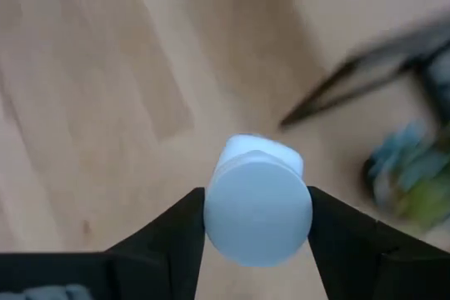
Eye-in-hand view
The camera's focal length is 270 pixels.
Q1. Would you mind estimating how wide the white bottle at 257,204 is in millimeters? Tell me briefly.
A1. Close to 36 mm.

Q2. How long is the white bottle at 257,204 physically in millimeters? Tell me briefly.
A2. close to 52 mm

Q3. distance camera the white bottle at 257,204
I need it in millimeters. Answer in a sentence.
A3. The white bottle at 257,204 sits about 91 mm away.

